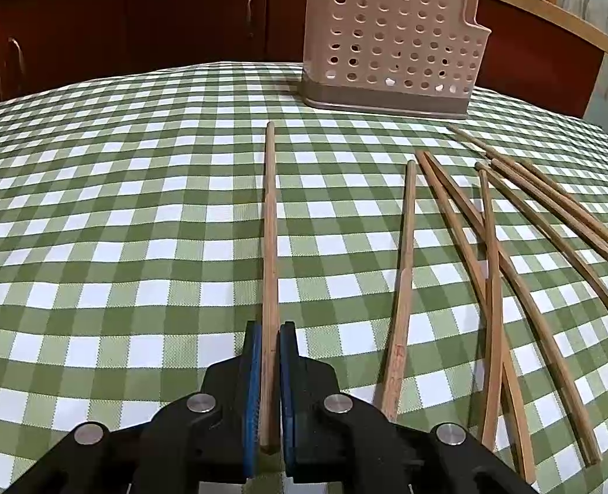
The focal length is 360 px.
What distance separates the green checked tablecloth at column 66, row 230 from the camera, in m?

Approximately 0.173 metres.

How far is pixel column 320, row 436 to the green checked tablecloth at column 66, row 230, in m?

Roughly 0.181 metres.

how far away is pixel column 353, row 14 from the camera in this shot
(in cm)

Depth: 25.6 centimetres.

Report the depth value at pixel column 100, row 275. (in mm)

I'd estimate 153 millimetres.

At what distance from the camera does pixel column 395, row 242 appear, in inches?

7.7 inches.

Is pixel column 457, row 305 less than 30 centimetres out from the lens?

Yes.

